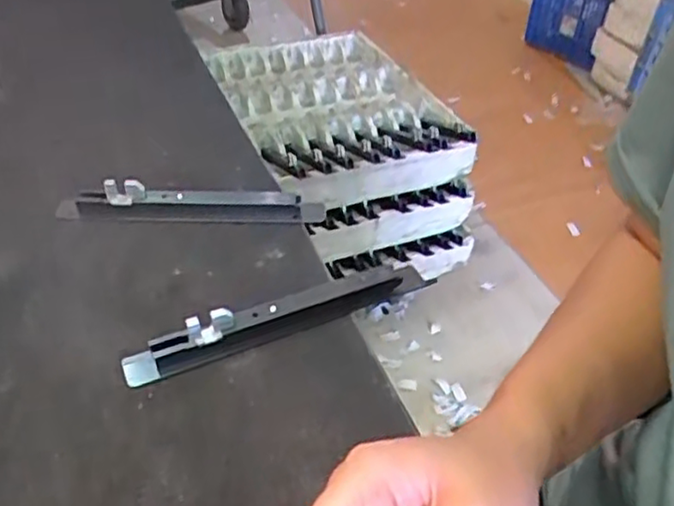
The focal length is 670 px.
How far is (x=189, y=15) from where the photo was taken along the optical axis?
7.186 ft

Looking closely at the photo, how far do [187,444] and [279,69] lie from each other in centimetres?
121.9

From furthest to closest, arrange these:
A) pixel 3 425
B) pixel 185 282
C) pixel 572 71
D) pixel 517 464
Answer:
pixel 572 71, pixel 185 282, pixel 3 425, pixel 517 464

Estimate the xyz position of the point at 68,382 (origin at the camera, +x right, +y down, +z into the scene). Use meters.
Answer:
(-0.163, 0.078, 0.406)

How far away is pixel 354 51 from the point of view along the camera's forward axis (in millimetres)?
1527

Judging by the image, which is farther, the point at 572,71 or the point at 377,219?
the point at 572,71

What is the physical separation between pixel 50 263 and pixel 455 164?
840mm

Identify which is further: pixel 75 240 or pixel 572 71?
pixel 572 71

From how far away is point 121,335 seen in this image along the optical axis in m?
0.44

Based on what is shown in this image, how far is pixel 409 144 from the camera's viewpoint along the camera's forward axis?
1149 mm

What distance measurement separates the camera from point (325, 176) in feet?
3.54

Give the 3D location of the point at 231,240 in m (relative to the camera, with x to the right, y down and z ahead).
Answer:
(-0.080, -0.009, 0.509)

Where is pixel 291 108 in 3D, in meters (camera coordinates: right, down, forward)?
(-0.088, -0.277, 1.282)

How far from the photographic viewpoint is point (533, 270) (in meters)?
1.53

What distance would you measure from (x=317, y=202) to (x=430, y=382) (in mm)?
427

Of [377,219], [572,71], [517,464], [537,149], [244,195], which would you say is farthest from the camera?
[572,71]

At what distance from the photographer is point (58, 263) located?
0.49m

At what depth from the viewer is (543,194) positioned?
69.49 inches

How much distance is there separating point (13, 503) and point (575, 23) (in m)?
2.31

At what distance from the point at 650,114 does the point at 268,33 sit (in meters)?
2.59

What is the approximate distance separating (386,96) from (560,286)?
578 mm

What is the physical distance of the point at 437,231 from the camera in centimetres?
127.2

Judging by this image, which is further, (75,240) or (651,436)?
(75,240)
